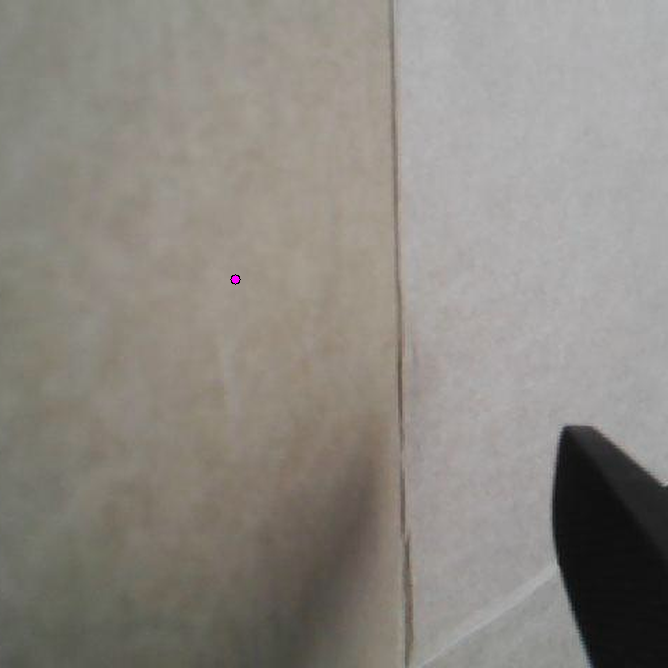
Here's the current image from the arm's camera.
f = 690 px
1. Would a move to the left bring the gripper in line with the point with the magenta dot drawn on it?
yes
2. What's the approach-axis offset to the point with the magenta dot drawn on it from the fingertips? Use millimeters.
17 mm
